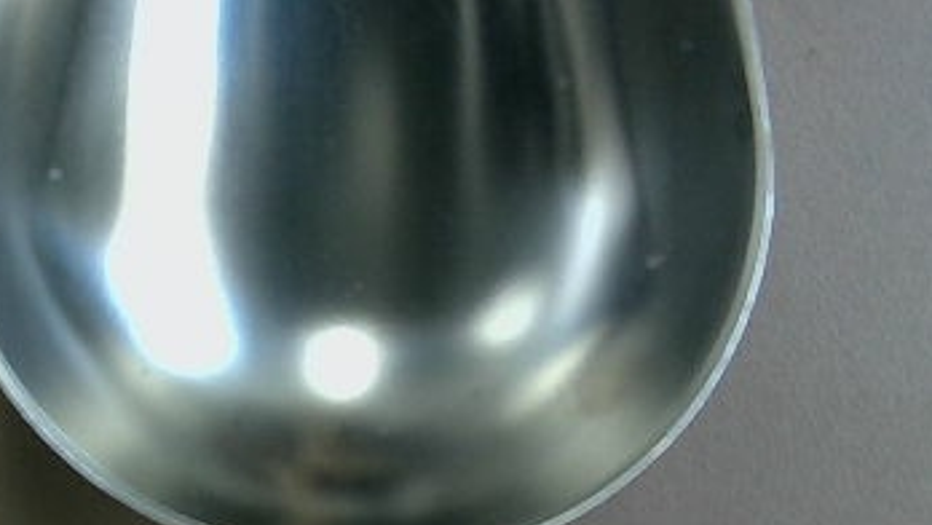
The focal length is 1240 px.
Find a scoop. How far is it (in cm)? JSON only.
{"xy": [354, 127], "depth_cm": 16.3}
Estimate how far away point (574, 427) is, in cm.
14.7
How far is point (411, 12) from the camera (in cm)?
16.4
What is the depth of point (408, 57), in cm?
16.3
